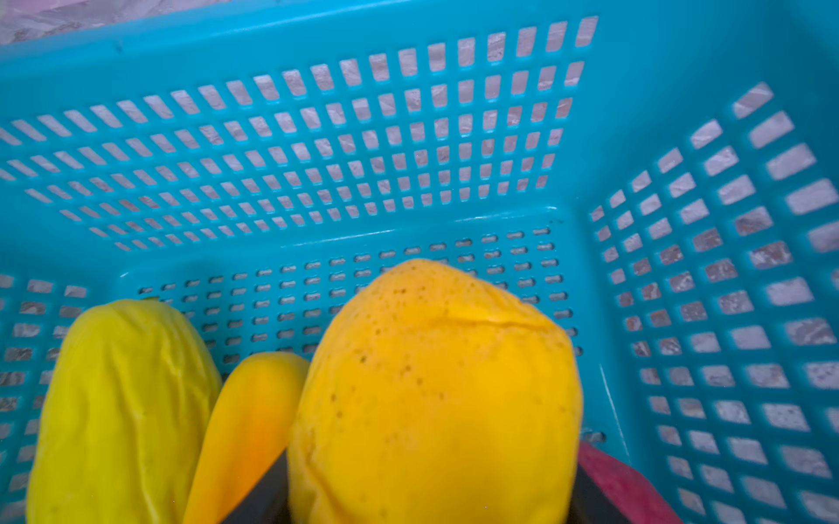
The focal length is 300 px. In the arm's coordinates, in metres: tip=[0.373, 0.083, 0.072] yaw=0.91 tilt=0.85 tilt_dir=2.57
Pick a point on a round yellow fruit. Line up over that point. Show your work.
Round yellow fruit: at (431, 385)
Where the gripper would land: (418, 423)
Error right in the image ≈ 0.008 m
Error up in the image ≈ 0.011 m
Image right, in the arm's axes = (cos(yaw), sin(yaw)) = (cos(0.91), sin(0.91)) = (0.614, 0.790)
Image up, in the arm's axes = (-sin(yaw), cos(yaw)) = (-0.790, 0.614)
Move = error right × image right + error up × image up = 0.008 × (0.614, 0.790) + 0.011 × (-0.790, 0.614) = (-0.004, 0.013) m
Goal = tip + move = (0.373, 0.083) + (-0.004, 0.013) = (0.369, 0.096) m
Length of the move = √((-0.004)² + 0.013²) = 0.014 m
Lined up to begin with (within 0.02 m)? 0.014 < 0.02, so yes
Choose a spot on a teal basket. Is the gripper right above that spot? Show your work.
Teal basket: at (318, 45)
Where the gripper would land: (418, 423)
Error right in the image ≈ -0.028 m
Error up in the image ≈ 0.110 m
Image right, in the arm's axes = (cos(yaw), sin(yaw)) = (cos(0.91), sin(0.91)) = (0.614, 0.790)
Image up, in the arm's axes = (-sin(yaw), cos(yaw)) = (-0.790, 0.614)
Move = error right × image right + error up × image up = -0.028 × (0.614, 0.790) + 0.110 × (-0.790, 0.614) = (-0.104, 0.045) m
Goal = tip + move = (0.373, 0.083) + (-0.104, 0.045) = (0.269, 0.128) m
Length of the move = √((-0.104)² + 0.045²) = 0.113 m
Lined up (within 0.02 m)? 0.113 ≥ 0.02, so no
